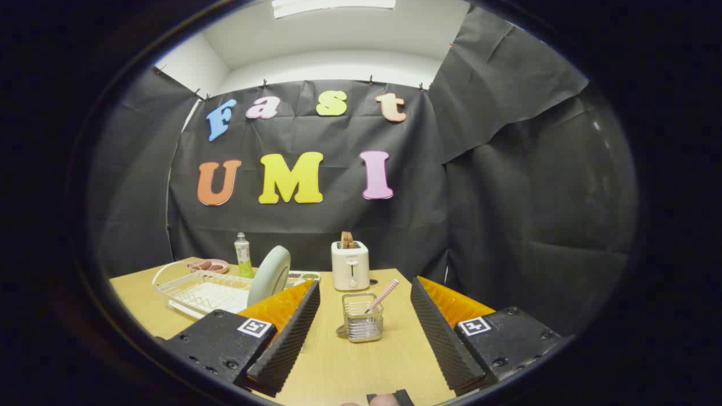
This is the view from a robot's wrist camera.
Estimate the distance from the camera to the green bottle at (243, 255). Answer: 59.1 cm
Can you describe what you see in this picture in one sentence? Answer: My two gripper fingers reach over a wooden table with a wire basket, a toaster, a dish rack and a bottle, in front of a black backdrop with colourful letters spelling 'Fast UMI'.
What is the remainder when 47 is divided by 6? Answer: The remainder is 5.
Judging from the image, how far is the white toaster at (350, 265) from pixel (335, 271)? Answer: 5.6 cm
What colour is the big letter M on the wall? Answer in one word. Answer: Yellow
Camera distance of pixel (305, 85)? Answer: 99.5 cm
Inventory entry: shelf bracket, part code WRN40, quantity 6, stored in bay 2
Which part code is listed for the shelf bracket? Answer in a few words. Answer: WRN40
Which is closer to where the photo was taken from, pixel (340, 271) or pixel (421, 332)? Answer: pixel (421, 332)
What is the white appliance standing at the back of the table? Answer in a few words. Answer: A toaster
